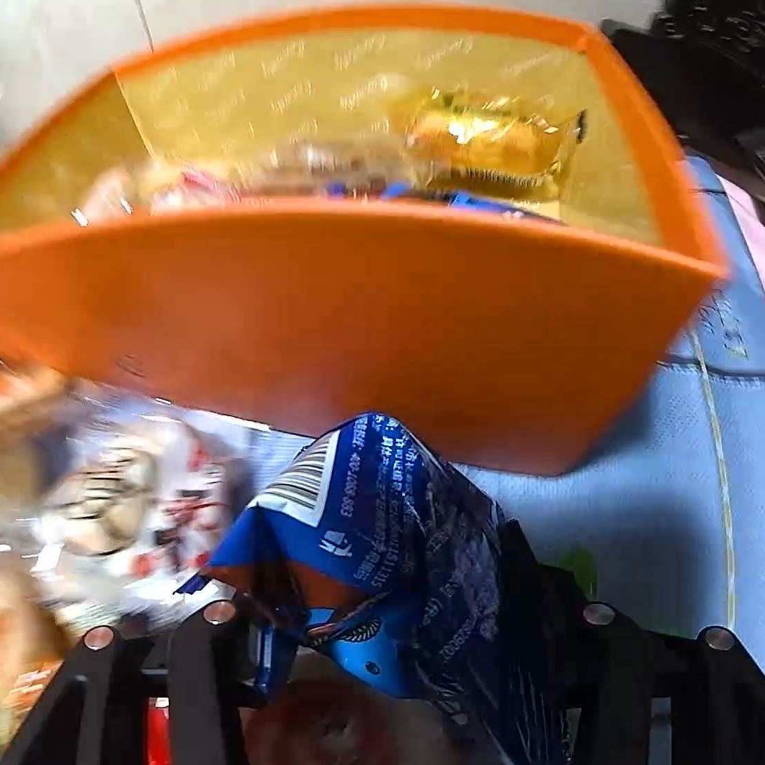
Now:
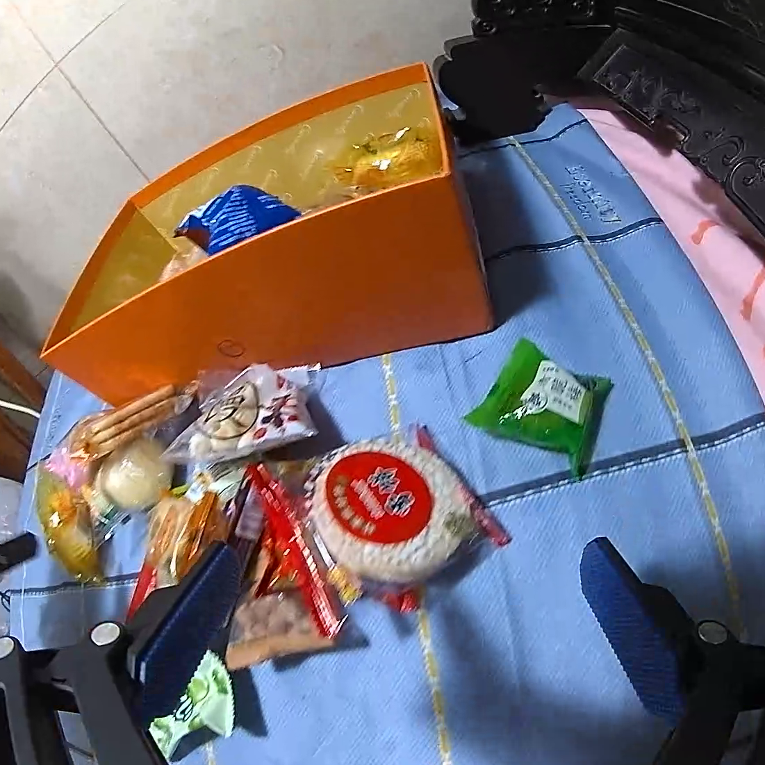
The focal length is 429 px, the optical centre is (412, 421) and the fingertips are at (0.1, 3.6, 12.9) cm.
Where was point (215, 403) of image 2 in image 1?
[88, 468]
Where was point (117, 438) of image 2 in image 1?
out of view
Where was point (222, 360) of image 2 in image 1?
[124, 376]
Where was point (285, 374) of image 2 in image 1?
[210, 435]
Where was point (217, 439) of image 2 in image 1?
[75, 551]
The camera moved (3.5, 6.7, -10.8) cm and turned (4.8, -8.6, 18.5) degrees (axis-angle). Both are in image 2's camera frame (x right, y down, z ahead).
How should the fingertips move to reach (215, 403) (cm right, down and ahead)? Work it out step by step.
Same point in image 1: (88, 468)
Lens distortion: too large to triangulate
Depth by eye ~ 23.1 cm
Right of the camera ~ -11.4 cm
Down from the camera ~ -1.0 cm
From the fingertips = (right, down, depth) - fingertips = (-11.4, -1.0, 23.1) - (0.1, 3.6, 12.9) = (-11.5, -4.6, 10.2) cm
Between the fingers? no
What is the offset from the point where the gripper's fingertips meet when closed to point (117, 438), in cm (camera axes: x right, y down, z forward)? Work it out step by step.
Same point in image 1: out of view, so can't triangulate
Depth by eye ~ 23.9 cm
Right of the camera ~ -19.9 cm
Down from the camera ~ 1.2 cm
From the fingertips = (right, down, depth) - fingertips = (-19.9, 1.2, 23.9) - (0.1, 3.6, 12.9) = (-20.0, -2.4, 11.0) cm
Between the fingers? no
